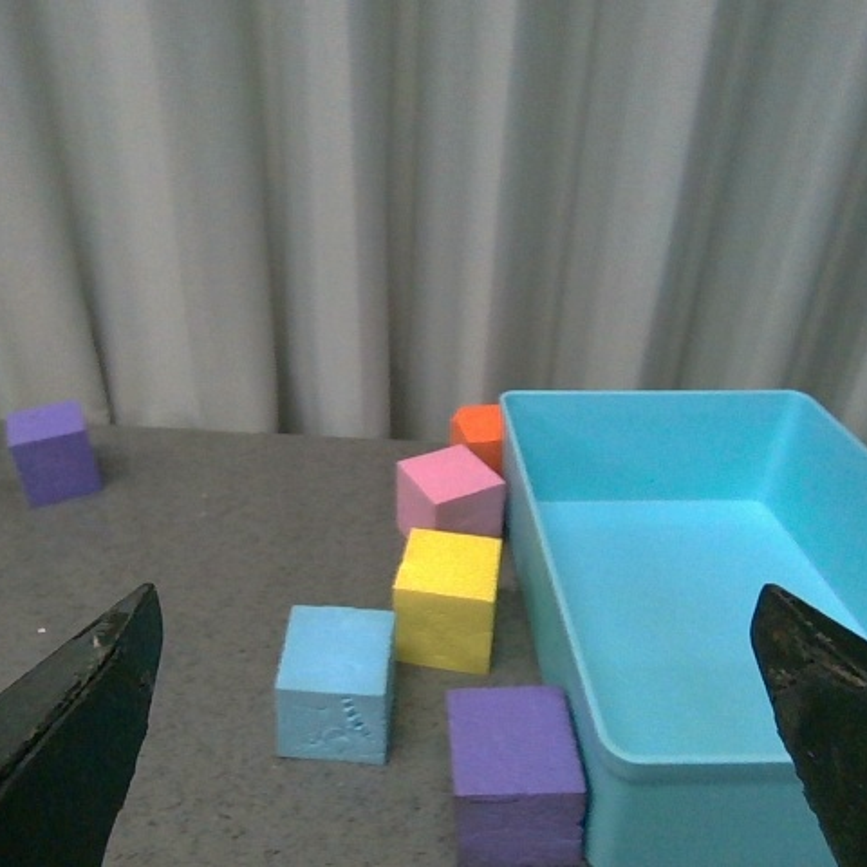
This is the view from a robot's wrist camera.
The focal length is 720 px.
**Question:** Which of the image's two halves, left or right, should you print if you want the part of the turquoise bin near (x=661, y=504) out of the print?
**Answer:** left

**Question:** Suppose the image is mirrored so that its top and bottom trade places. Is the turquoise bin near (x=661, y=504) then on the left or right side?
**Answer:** right

